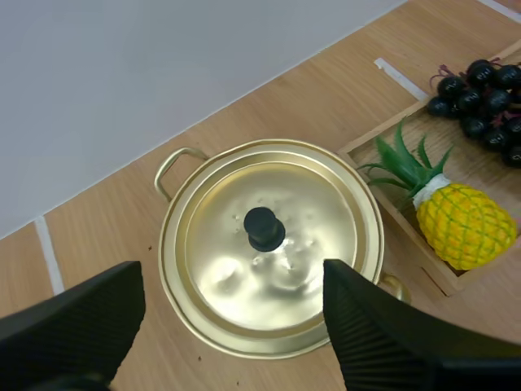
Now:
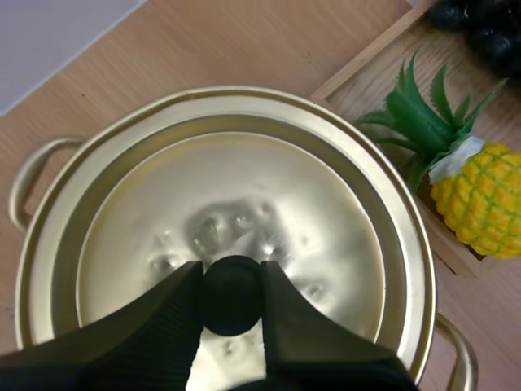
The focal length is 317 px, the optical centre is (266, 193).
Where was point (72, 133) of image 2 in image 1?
[186, 164]
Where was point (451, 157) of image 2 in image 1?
[425, 189]
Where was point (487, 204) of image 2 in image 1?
[447, 219]
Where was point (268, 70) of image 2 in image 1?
[315, 137]
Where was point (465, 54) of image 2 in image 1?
[459, 134]
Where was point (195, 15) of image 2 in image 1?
[274, 103]
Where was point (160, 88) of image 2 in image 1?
[244, 142]
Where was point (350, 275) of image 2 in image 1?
[335, 243]
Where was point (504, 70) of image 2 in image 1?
[480, 142]
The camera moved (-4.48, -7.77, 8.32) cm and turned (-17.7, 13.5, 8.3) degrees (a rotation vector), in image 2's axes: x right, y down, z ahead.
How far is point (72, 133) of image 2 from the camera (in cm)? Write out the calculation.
In image 1: (186, 164)
Lens distortion: small
With the camera's turn undone = (186, 164) rotated by (17.7, -13.5, -8.3) degrees = (77, 71)
Disparity in y = 71 - 133 = -62 px
Pixels from centre = 71 - 193 = -122 px
Depth = (focal length * move down - pixels from centre * move ahead) / disparity = (317 * (-7.77) - (-122) * 8.32) / (-62) = (-2463.09 - (-1015.04)) / (-62) = -1448.05 / (-62) = 23.4 cm
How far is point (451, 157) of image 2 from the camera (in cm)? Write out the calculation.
In image 1: (425, 189)
Lens distortion: small
With the camera's turn undone = (425, 189) rotated by (17.7, -13.5, -8.3) degrees = (337, 74)
Disparity in x = 337 - 451 = -114 px
Pixels from centre = 337 - 266 = 71 px
Depth = (focal length * move right - pixels from centre * move ahead) / disparity = (317 * (-4.48) - 71 * 8.32) / (-114) = (-1420.16 - 590.72) / (-114) = -2010.88 / (-114) = 17.6 cm
